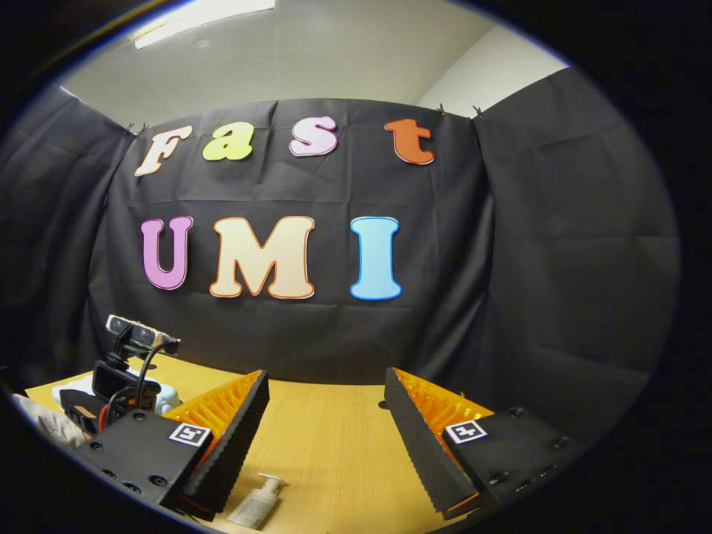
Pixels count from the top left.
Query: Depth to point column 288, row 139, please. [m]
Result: 0.850 meters
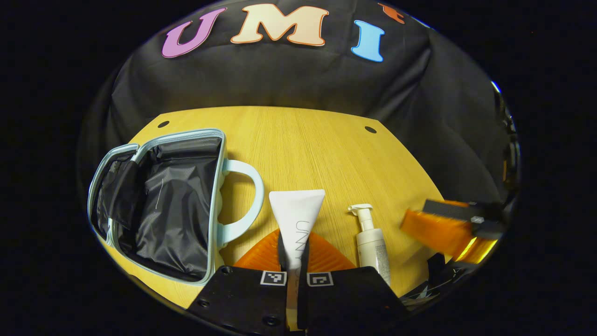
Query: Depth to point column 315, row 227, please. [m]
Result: 0.229 meters
